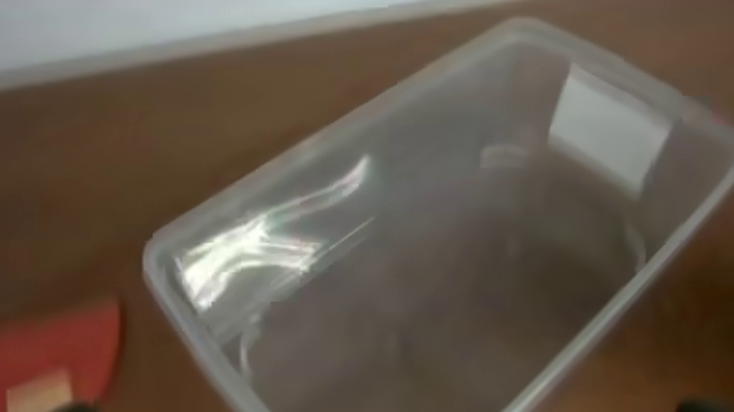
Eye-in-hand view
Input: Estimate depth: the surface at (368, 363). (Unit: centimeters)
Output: Approx. 37.0 centimeters.
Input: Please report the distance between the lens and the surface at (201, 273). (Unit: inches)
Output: Approx. 13.2 inches.
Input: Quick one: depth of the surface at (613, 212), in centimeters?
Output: Approx. 44.3 centimeters.
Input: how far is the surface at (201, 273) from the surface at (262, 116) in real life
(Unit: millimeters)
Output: Approx. 213 millimeters.
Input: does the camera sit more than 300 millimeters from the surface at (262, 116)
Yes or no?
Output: Yes.
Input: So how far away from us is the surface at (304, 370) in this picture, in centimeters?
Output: Approx. 36.8 centimeters.
